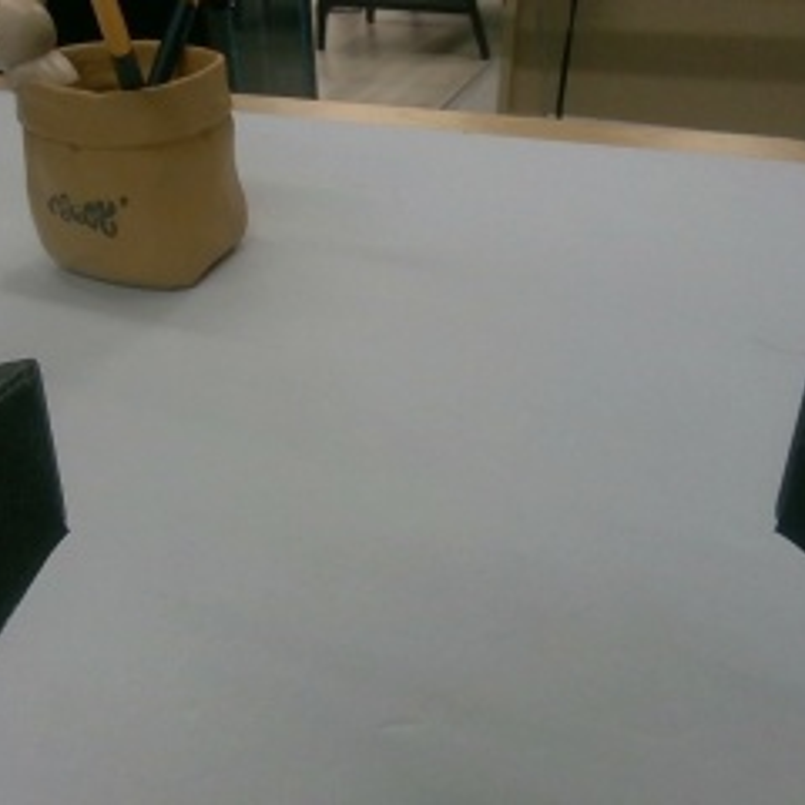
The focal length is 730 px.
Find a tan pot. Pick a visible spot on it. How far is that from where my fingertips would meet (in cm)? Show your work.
Where the fingertips would meet: pixel (425, 458), depth ≈ 11.2 cm
Tan pot: pixel (129, 152), depth ≈ 25.4 cm
Ahead = object depth − fingertip depth = 25.4 − 11.2 = 14.2 cm
Right of the fingertips ≈ -9.2 cm
Down from the fingertips ≈ -9.7 cm
Straight-line distance = √(ahead² + right² + down²) = √(14.2² + (-9.2)² + (-9.7)²) = 19.5 cm
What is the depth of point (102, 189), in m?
0.26
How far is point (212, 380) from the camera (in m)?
0.24
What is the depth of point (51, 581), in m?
0.18
